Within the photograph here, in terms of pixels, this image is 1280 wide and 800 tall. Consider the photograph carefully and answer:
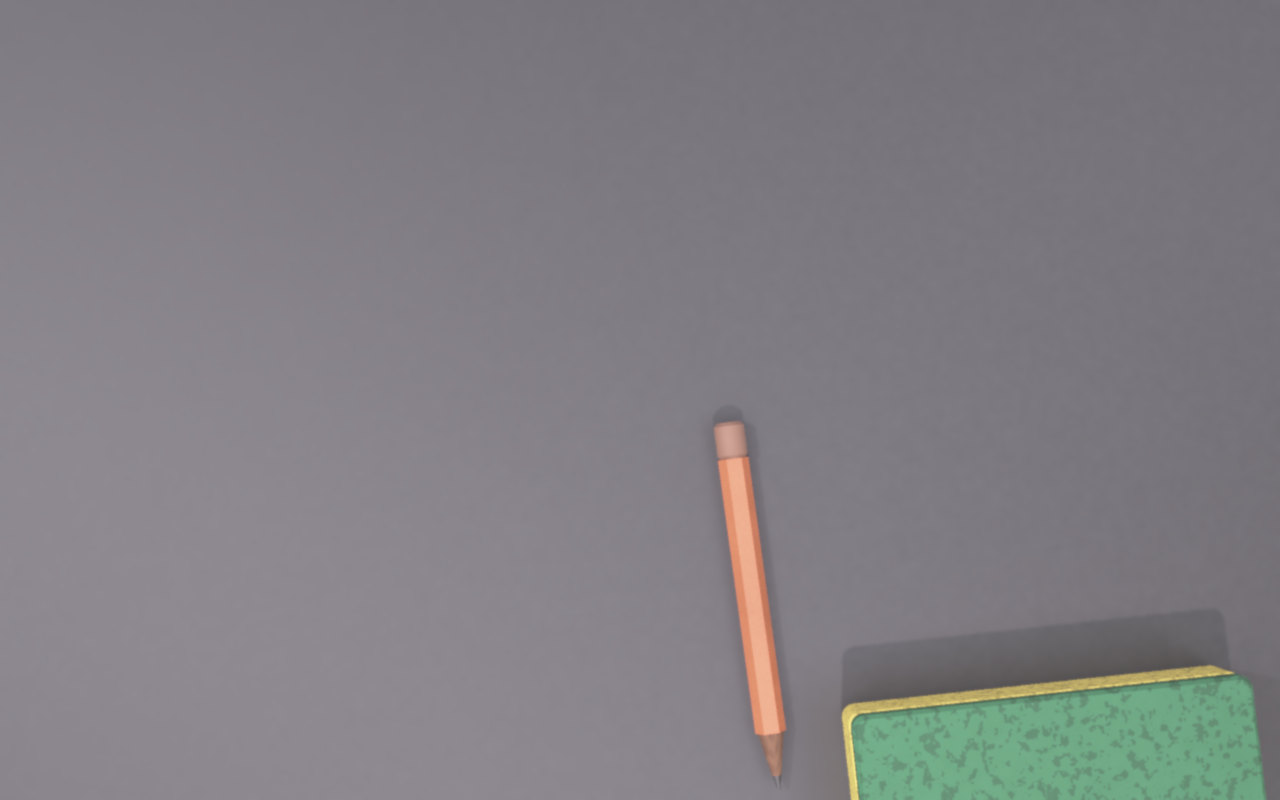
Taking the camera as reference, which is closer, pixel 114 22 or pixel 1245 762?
pixel 1245 762

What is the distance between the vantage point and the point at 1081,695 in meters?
0.411

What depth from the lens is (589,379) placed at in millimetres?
438

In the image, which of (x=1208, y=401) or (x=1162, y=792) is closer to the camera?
(x=1162, y=792)

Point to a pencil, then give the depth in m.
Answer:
[751,592], 0.428 m

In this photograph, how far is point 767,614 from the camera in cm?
43.0

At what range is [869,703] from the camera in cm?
43.0

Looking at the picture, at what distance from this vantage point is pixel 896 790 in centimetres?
40.9

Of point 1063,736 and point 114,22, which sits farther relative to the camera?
point 114,22

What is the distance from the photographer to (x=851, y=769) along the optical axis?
0.423 meters

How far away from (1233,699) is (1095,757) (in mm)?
38

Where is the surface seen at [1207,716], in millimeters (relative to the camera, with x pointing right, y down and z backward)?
(145, 81, -410)

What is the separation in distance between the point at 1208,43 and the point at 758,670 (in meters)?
0.212

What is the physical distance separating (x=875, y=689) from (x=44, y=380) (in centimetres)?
24.2

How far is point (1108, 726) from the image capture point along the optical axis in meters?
0.410

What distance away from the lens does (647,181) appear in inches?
17.36

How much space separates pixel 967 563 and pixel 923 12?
15.2 centimetres

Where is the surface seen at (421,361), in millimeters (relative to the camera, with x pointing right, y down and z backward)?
(-60, -11, -439)
